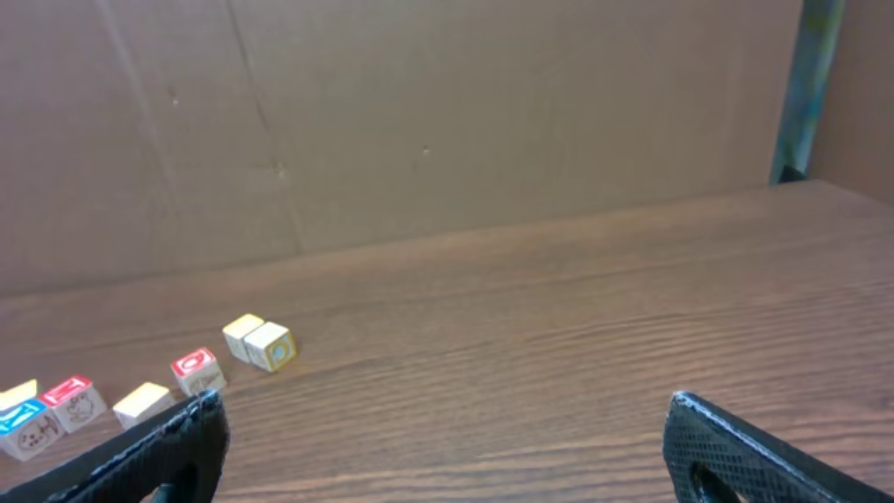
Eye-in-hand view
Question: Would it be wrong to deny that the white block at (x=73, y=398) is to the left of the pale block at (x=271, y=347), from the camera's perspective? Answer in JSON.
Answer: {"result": "yes"}

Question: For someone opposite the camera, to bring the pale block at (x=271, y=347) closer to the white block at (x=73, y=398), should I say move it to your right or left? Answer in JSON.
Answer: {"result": "right"}

